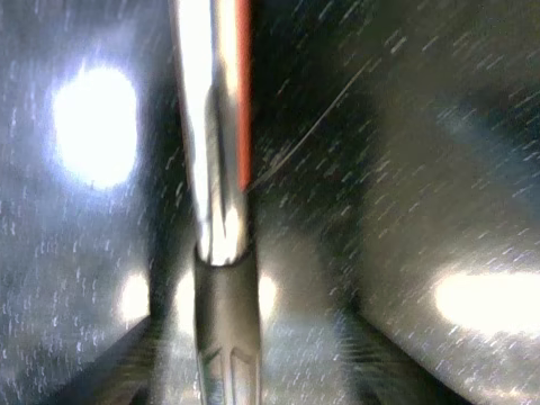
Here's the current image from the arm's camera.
From the camera, how far is the black handle located at (227, 309) in inches?
3.8 inches.
Work out how far the spot at (353, 307) is from the camera's viewpoint. (Unit: inches)
3.9 inches.
Which of the two, the spot at (419, 134) or the spot at (51, 299), is further from the camera?
The spot at (51, 299).
For this image, determine the depth of the spot at (335, 352). (Unit: inches)
4.4 inches.
In the actual world, the spot at (43, 327) is how far from the black handle located at (227, 309) in inches?
2.2 inches.
What's the depth of the spot at (43, 327) in this frame in inches?
4.0 inches.
what is distance of the spot at (360, 249) to the camera
(Unit: inches)
3.6 inches.
